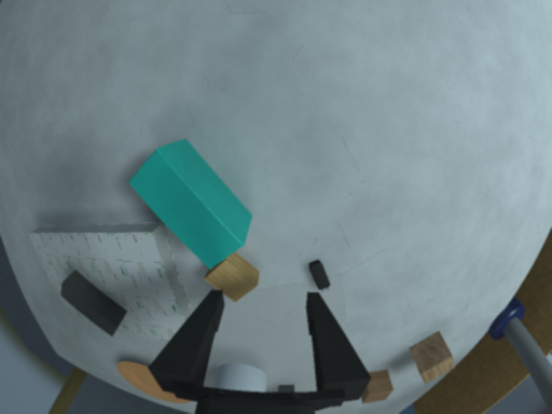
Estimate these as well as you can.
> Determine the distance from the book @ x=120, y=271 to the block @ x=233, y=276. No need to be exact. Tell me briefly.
The Euclidean distance from the book @ x=120, y=271 to the block @ x=233, y=276 measures 13 centimeters.
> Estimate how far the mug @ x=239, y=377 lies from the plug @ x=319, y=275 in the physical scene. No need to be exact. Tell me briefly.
As the crow flies, the plug @ x=319, y=275 to the mug @ x=239, y=377 is 21 centimeters.
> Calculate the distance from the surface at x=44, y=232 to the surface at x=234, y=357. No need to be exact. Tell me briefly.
distance from the surface at x=44, y=232 to the surface at x=234, y=357 is roughly 32 centimeters
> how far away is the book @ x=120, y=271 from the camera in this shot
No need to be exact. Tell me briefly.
Looking through the camera, the book @ x=120, y=271 is about 23 centimeters away.
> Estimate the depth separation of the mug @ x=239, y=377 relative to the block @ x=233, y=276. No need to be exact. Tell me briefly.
Along the optical axis, the mug @ x=239, y=377 is offset behind the block @ x=233, y=276 by 7 centimeters.
